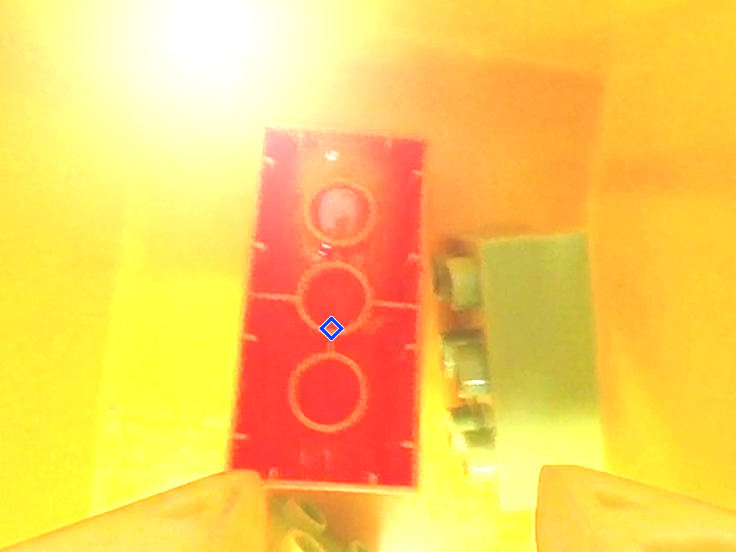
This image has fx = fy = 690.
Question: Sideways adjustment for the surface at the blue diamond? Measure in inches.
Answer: Left 0.4 in.

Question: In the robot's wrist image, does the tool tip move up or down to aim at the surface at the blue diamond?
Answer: Up.

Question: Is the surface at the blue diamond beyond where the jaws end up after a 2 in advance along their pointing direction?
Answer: No.

